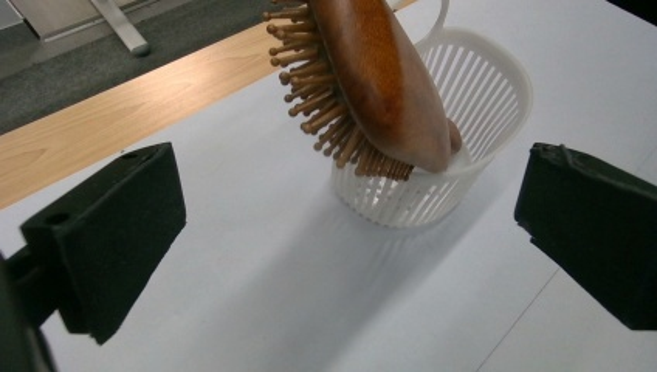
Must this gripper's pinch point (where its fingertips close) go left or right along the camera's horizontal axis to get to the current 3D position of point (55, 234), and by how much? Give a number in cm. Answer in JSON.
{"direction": "left", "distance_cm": 4.7}

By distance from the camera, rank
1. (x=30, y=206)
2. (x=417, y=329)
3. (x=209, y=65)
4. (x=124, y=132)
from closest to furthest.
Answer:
(x=417, y=329)
(x=30, y=206)
(x=124, y=132)
(x=209, y=65)

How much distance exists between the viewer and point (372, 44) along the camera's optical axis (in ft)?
0.291

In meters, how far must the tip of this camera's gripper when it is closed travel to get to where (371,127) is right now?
0.021

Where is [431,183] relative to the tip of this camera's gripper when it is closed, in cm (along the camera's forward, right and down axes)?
(8.4, 5.4, 0.3)

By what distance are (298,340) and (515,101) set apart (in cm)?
21.4

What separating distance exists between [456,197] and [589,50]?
310 mm

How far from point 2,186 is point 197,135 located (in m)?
0.165

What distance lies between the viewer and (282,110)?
0.316 meters

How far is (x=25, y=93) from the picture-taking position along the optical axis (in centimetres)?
113.5

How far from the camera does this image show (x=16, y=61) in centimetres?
120.2

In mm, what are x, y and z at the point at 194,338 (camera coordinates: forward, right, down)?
(214, -86, 98)

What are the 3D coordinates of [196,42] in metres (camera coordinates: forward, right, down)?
(1.280, -0.508, -0.550)

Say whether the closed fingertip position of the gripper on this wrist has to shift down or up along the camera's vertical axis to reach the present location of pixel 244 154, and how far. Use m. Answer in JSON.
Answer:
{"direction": "up", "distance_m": 0.023}

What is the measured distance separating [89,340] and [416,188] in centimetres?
22.4

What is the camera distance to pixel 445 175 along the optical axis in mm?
183

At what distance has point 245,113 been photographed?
1.019ft

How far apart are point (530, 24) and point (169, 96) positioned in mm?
430

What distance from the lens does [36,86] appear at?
45.38 inches

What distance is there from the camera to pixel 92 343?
0.209 metres

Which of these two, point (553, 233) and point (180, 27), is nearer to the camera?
point (553, 233)

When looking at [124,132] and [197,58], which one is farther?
[197,58]

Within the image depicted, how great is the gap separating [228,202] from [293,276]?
0.079 m

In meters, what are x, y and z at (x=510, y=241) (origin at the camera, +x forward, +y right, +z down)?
(0.264, 0.143, 0.043)

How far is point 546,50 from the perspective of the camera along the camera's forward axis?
0.387m

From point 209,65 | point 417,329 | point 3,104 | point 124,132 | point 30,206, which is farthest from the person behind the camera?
point 3,104

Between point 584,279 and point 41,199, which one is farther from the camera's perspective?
point 41,199
